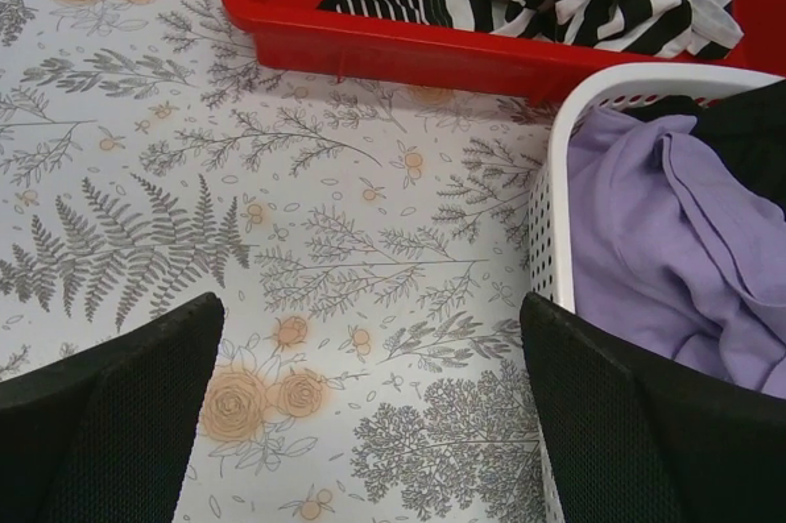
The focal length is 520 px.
The lateral move that lines the hand up with the lavender cloth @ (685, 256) is 156mm to the right.
Measured along the approach axis, the fingertips are short of the lavender cloth by 78mm.
